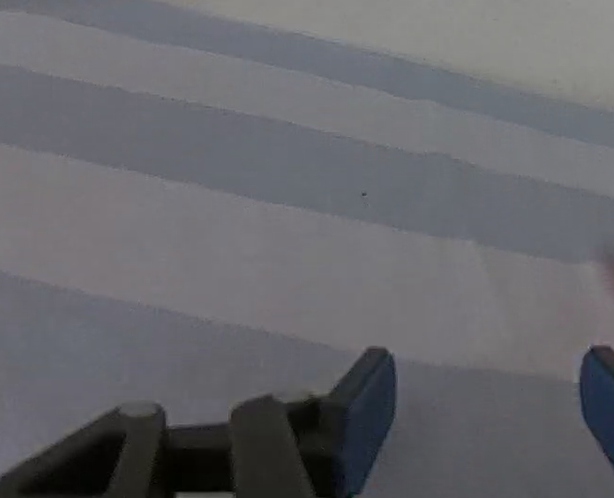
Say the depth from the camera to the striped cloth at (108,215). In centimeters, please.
20.9 cm

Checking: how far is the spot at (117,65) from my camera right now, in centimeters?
29.0 cm

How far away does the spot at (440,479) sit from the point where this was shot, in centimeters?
15.5 cm

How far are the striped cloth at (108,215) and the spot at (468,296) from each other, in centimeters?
11.3 cm

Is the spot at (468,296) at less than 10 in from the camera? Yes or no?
yes

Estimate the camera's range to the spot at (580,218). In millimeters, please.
263 mm

